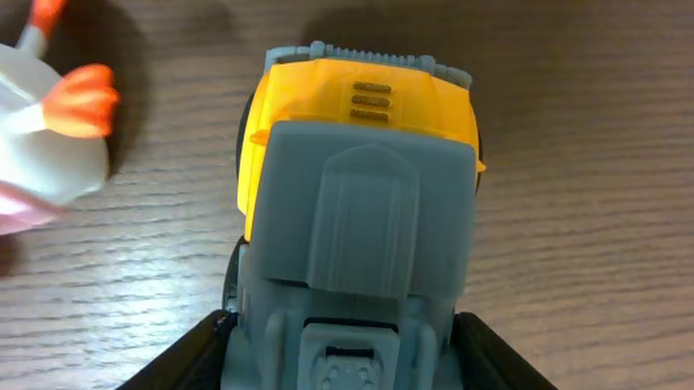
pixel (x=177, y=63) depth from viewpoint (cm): 13
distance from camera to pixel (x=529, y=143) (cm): 14
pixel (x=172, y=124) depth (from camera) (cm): 14
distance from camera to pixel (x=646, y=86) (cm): 14
